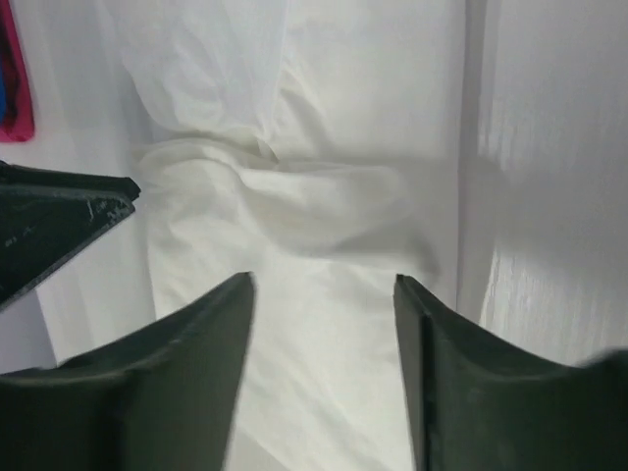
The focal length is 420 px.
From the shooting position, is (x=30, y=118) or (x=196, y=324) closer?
(x=196, y=324)

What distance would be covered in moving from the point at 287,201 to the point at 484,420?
188mm

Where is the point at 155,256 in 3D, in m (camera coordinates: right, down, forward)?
(-0.128, 0.017, 0.348)

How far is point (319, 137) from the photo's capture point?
8.14 inches

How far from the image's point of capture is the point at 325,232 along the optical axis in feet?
0.723

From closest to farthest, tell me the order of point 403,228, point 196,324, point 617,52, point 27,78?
point 196,324
point 617,52
point 403,228
point 27,78

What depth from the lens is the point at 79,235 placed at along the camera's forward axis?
23.8 centimetres

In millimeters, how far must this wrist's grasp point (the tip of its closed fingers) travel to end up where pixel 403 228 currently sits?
56

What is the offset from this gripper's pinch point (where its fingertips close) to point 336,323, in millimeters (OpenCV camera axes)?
(9, 30, 76)

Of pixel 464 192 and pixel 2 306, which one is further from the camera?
pixel 2 306

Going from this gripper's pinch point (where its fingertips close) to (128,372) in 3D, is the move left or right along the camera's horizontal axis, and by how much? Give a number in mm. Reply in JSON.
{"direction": "left", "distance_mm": 31}

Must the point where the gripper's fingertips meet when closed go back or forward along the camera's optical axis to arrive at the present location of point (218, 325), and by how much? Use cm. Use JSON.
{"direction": "back", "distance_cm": 4.3}

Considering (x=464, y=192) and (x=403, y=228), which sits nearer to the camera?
(x=464, y=192)

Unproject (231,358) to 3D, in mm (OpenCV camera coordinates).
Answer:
(-23, 34, 119)

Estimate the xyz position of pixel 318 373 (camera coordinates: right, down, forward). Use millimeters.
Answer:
(3, 77, 234)

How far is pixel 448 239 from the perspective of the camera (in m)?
0.173

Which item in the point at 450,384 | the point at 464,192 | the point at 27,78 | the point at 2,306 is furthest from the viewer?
the point at 27,78

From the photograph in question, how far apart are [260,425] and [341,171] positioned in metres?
0.180

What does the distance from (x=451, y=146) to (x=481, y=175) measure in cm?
1.6

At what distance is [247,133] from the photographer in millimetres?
242

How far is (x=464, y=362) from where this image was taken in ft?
0.229

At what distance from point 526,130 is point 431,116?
3.7 cm

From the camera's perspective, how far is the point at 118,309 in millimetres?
454

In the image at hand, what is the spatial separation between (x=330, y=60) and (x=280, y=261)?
11.5 cm

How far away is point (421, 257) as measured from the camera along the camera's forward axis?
0.184 meters

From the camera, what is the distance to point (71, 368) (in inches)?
2.70

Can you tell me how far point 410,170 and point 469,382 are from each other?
128 millimetres
